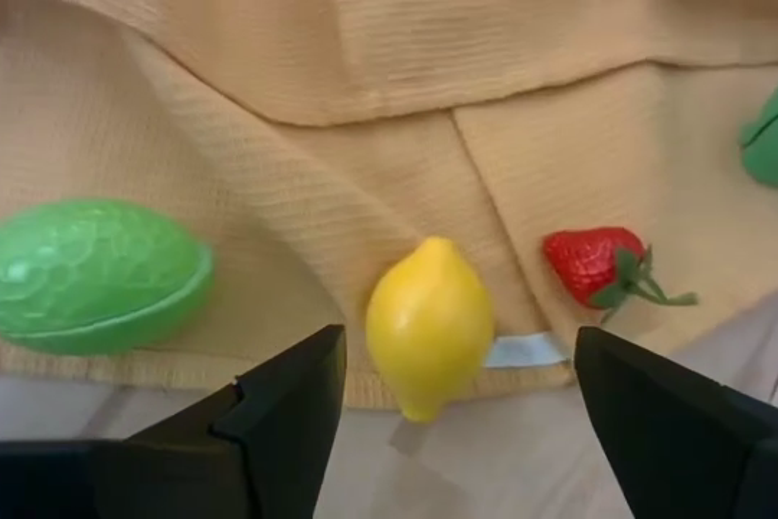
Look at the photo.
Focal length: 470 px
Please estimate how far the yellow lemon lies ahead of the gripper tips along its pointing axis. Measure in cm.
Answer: 3.7
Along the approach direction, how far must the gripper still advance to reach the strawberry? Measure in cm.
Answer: 6.1
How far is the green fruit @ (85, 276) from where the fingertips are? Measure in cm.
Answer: 10.7
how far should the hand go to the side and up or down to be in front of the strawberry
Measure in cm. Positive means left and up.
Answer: [-5.4, 0.1]
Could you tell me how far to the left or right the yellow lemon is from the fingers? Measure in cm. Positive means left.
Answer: 0.7
